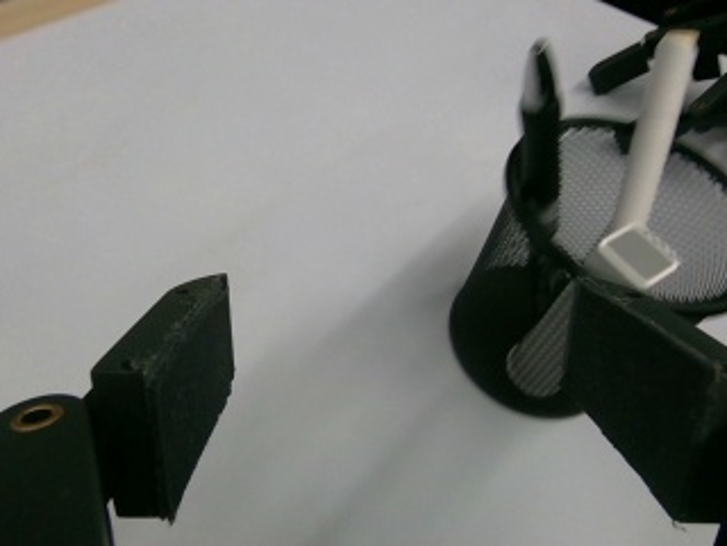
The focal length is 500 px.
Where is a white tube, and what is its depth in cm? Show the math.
Location: (675, 51)
Endpoints: (637, 127), (672, 136)
Apparent span = √((672 − 637)² + (136 − 127)²) = 36 px
True span ≈ 1.3 cm
Depth = focal length × true span ÷ apparent span = 500 × 1.3 ÷ 36 = 18.1 cm
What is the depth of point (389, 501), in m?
0.197
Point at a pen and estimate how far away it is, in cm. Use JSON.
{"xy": [541, 160], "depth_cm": 15.5}
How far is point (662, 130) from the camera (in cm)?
18.0
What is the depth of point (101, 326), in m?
0.229
